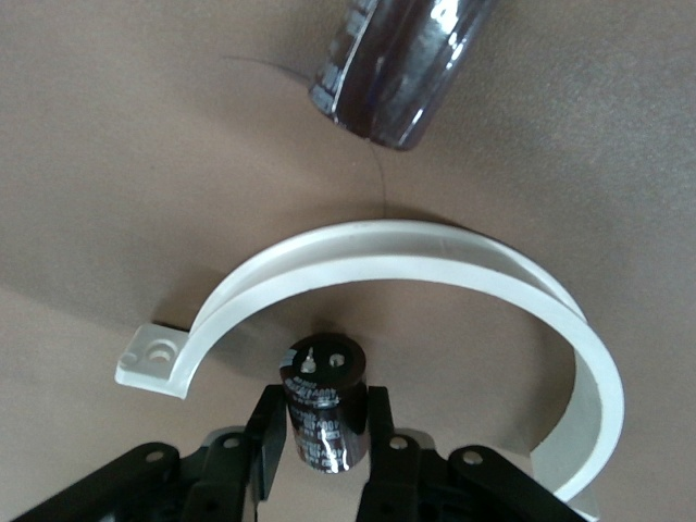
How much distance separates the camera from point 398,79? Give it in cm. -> about 8.7 cm
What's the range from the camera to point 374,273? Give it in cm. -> about 11.9 cm
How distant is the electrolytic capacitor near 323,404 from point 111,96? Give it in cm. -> about 11.1 cm
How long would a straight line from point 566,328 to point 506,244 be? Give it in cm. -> about 3.1 cm
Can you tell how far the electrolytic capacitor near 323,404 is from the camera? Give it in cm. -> about 13.5 cm
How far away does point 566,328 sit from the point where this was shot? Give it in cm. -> about 12.4 cm
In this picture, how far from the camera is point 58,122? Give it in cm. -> about 12.2 cm
